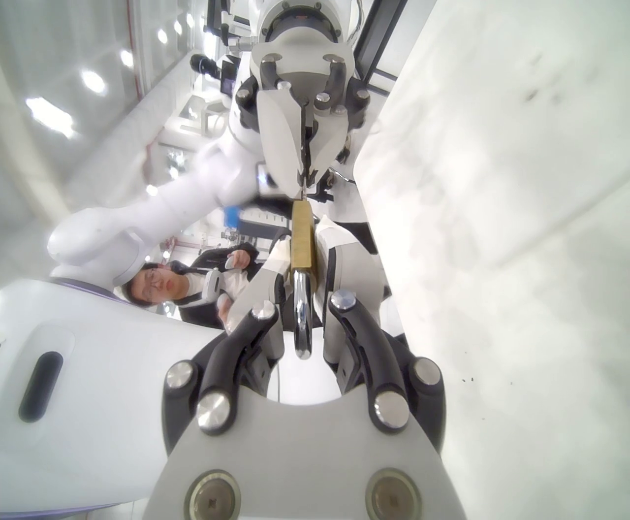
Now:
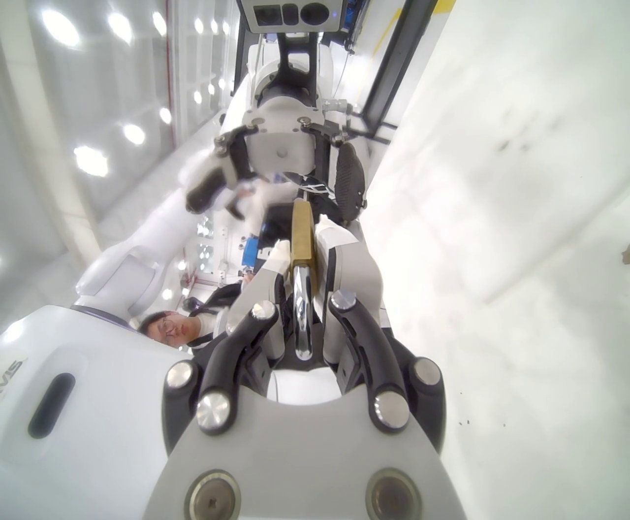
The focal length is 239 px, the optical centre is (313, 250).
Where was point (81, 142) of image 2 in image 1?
[37, 93]
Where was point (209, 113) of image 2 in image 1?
[177, 55]
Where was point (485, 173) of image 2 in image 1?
[506, 128]
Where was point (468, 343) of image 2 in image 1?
[476, 305]
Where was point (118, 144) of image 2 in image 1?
[77, 94]
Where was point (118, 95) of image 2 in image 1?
[73, 37]
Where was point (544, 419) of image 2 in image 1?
[553, 379]
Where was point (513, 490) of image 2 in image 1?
[517, 442]
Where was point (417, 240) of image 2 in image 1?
[422, 200]
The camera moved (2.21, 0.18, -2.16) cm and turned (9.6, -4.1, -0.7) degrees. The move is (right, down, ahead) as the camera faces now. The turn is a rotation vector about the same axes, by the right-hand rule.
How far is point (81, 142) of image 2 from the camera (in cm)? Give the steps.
Same point in image 1: (37, 93)
Lens distortion: too large to triangulate
Depth by eye: about 328.9 cm
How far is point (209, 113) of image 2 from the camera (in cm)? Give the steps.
Same point in image 1: (177, 55)
Lens distortion: too large to triangulate
Depth by eye: about 549.1 cm
